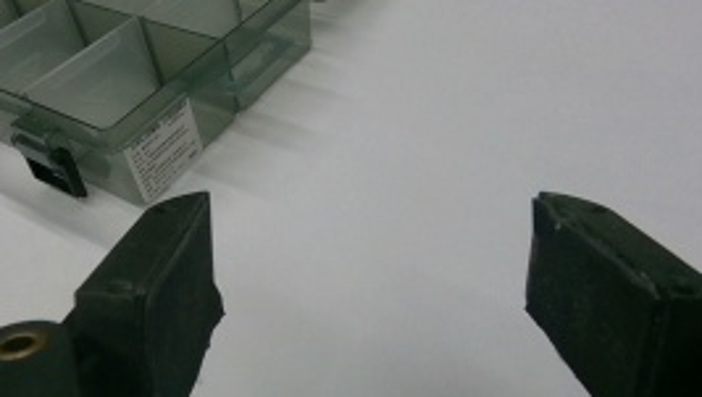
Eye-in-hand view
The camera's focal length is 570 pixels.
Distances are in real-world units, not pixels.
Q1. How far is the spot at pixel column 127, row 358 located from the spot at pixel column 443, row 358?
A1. 12.4 cm

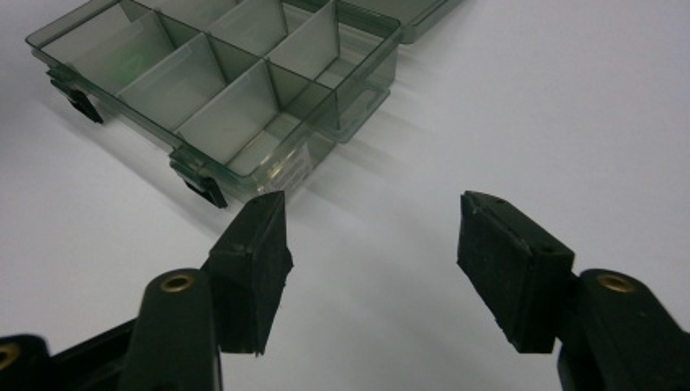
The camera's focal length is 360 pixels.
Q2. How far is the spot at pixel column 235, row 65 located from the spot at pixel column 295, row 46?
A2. 3.9 cm

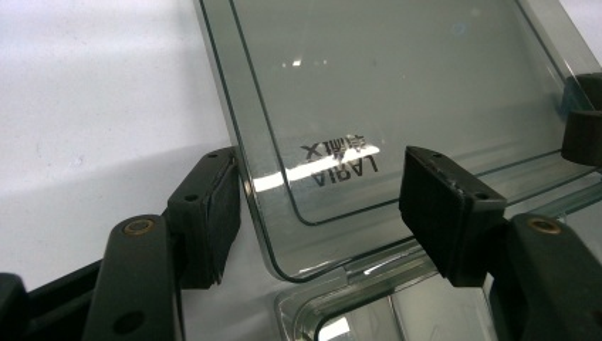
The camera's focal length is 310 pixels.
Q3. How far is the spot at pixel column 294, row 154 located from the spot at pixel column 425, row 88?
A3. 7.8 cm

